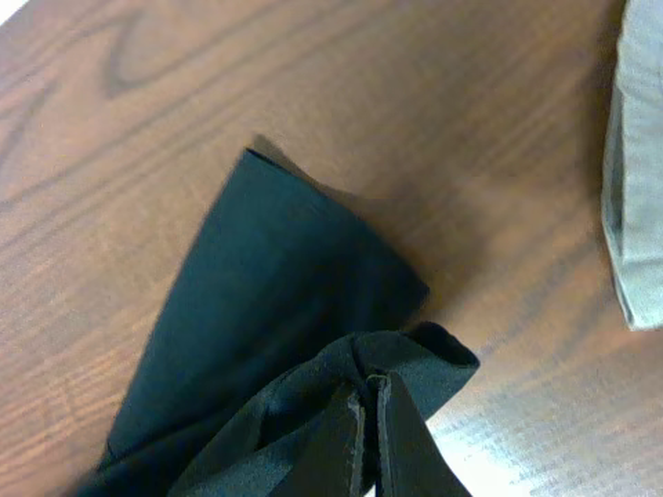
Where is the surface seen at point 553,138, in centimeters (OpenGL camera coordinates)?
(9.8, 4.9, -19.0)

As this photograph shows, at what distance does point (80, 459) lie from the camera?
0.945 ft

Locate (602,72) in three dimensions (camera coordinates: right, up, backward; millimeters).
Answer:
(118, 76, -183)

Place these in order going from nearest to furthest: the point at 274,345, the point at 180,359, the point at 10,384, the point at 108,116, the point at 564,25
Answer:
the point at 564,25, the point at 274,345, the point at 180,359, the point at 108,116, the point at 10,384

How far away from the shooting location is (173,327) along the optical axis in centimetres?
26.3

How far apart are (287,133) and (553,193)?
135 millimetres

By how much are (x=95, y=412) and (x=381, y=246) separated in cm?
20.6

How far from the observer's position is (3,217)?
1.040 ft

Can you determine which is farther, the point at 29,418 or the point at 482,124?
the point at 29,418

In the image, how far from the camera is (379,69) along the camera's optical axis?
22.1cm

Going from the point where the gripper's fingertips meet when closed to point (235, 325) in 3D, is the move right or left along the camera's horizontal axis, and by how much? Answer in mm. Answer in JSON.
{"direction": "left", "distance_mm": 59}

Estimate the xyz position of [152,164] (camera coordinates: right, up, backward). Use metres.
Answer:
(-0.104, 0.049, -0.271)

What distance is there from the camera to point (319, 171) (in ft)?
0.761

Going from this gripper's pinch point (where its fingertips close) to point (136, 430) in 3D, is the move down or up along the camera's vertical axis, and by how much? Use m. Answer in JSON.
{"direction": "down", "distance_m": 0.071}

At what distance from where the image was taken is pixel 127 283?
27.6 cm

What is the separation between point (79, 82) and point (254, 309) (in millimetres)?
187

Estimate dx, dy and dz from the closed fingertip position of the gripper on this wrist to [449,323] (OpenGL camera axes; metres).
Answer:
(0.047, -0.001, -0.110)

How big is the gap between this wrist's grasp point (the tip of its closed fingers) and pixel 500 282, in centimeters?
12.4

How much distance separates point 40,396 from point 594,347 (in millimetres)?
324

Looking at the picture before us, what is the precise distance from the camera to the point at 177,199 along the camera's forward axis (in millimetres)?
264

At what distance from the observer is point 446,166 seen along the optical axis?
0.680ft

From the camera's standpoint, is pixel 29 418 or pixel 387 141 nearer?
pixel 387 141

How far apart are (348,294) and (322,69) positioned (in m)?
0.117

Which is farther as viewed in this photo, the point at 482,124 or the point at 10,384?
the point at 10,384

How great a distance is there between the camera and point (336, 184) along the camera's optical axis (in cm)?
22.8

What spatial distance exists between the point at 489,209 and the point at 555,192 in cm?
2.9

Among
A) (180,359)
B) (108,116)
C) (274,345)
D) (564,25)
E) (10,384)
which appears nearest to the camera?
(564,25)
